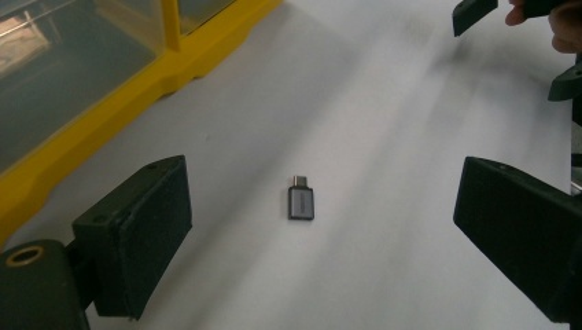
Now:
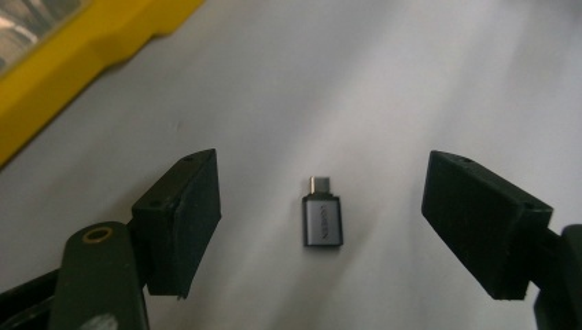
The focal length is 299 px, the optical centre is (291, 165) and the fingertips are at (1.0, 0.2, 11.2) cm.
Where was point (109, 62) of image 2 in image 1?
[164, 93]
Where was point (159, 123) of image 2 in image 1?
[193, 135]
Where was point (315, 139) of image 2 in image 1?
[298, 152]
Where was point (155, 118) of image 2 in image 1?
[191, 132]
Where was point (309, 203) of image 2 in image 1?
[293, 190]
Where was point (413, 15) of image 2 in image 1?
[368, 77]
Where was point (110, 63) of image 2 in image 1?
[164, 94]
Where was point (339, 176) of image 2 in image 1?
[313, 177]
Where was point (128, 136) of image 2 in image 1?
[171, 143]
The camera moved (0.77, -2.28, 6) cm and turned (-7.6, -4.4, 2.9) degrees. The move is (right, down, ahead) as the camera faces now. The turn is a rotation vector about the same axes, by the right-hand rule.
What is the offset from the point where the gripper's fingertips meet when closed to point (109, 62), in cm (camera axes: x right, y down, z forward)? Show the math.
Same point in image 1: (164, 93)
Lens distortion: small
Without the rotation = (164, 93) rotated by (7.6, 4.4, -2.9) degrees = (181, 58)
Parallax in x = 181 − 109 = 72 px
Pixels from centre = 181 − 291 = -110 px
Depth = (focal length × move right − pixels from centre × move ahead) / parallax = (299 × 0.77 − (-110) × 6) / 72 = (230.23 − (-660)) / 72 = 890.23 / 72 = 12.4 cm
Right of the camera = (x − centre x) × depth / focal length = (109 − 291) × 12.4 / 299 = -7.5 cm
Down from the camera = (y − centre y) × depth / focal length = (62 − 165) × 12.4 / 299 = -4.3 cm
Offset = (right, down, depth) − fingertips = (-7.5, -4.3, 12.4) − (1.0, 0.2, 11.2) = (-8.5, -4.5, 1.2) cm
Would the fingertips close on that exact spot? no
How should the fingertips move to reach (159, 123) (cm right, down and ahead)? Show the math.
Same point in image 1: (193, 135)
Lens distortion: small
Without the rotation = (193, 135) rotated by (7.6, 4.4, -2.9) degrees = (214, 100)
Parallax in x = 214 − 159 = 55 px
Pixels from centre = 214 − 291 = -77 px
Depth = (focal length × move right − pixels from centre × move ahead) / parallax = (299 × 0.77 − (-77) × 6) / 55 = (230.23 − (-462)) / 55 = 692.23 / 55 = 12.6 cm
Right of the camera = (x − centre x) × depth / focal length = (159 − 291) × 12.6 / 299 = -5.6 cm
Down from the camera = (y − centre y) × depth / focal length = (123 − 165) × 12.6 / 299 = -1.8 cm
Offset = (right, down, depth) − fingertips = (-5.6, -1.8, 12.6) − (1.0, 0.2, 11.2) = (-6.6, -2.0, 1.4) cm
Would the fingertips close on that exact spot? no
